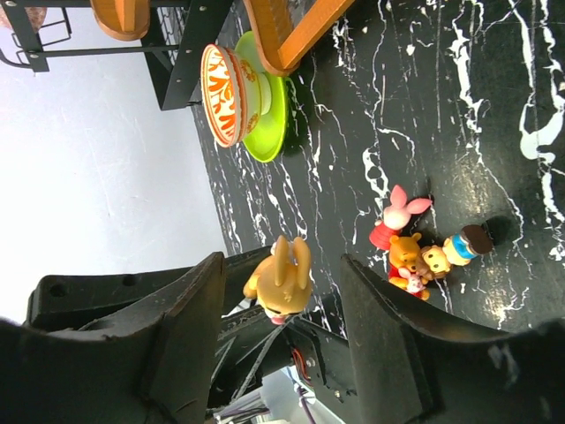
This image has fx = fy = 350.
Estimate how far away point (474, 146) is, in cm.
20.5
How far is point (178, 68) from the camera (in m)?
0.524
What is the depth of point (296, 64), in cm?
32.7
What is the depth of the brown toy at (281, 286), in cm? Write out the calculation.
Actual span: about 3.1 cm
Endpoints: (265, 309), (308, 249)
Span in the image = sqrt((308 - 265)^2 + (309 - 249)^2) = 74 px
Depth = focal length * actual span / span in the image = 350 * 3.1 / 74 = 14.7 cm
